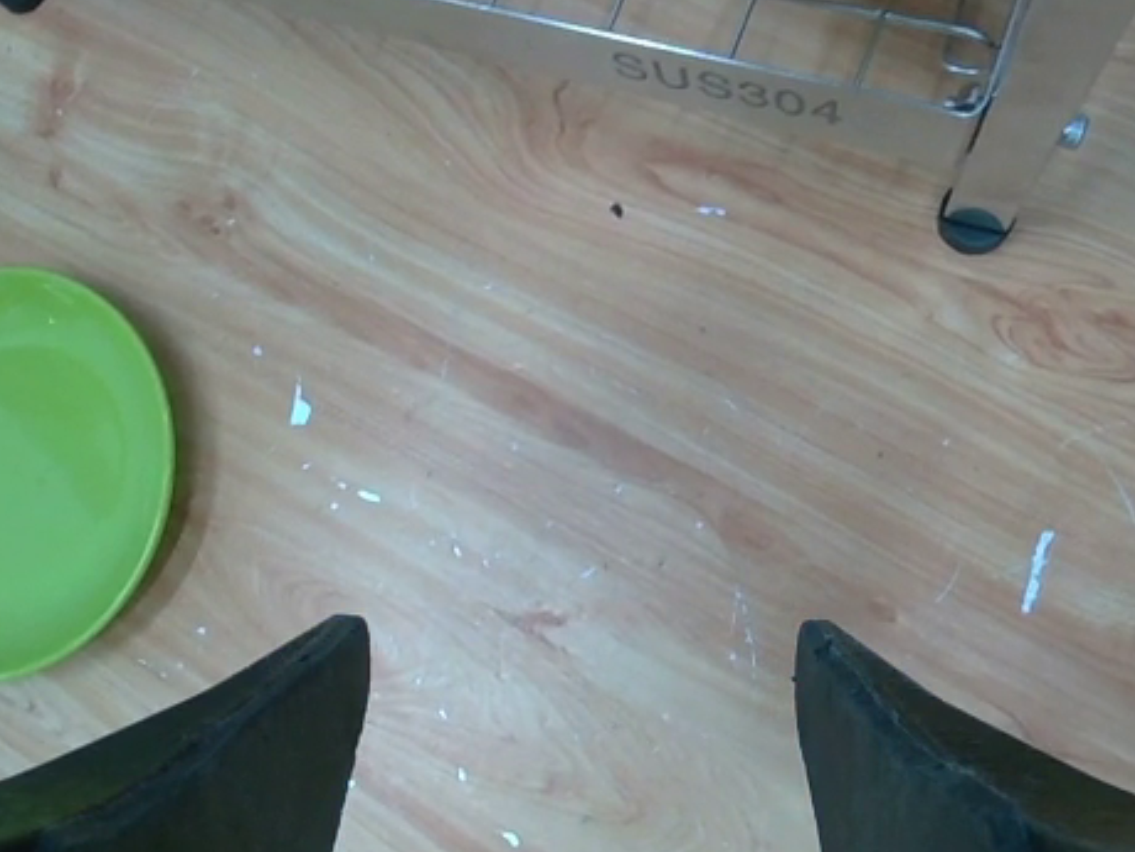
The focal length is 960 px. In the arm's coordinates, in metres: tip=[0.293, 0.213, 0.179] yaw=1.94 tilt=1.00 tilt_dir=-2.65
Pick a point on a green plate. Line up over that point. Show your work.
Green plate: at (3, 413)
Going straight down, the gripper lands at: (689, 642)
Gap right in the picture ≈ -0.257 m
Gap up in the picture ≈ 0.083 m
Picture right, in the arm's axes = (cos(yaw), sin(yaw)) = (cos(1.94), sin(1.94)) = (-0.361, 0.933)
Picture up, in the arm's axes = (-sin(yaw), cos(yaw)) = (-0.933, -0.361)
Move = gap right * picture right + gap up * picture up = -0.257 * (-0.361, 0.933) + 0.083 * (-0.933, -0.361) = (0.015, -0.270) m
New position = tip + move = (0.293, 0.213) + (0.015, -0.270) = (0.308, -0.057) m
Distance to move = sqrt(0.015^2 + (-0.270)^2) = 0.270 m
Lined up before moving (within 0.02 m)? 0.270 >= 0.02, so no
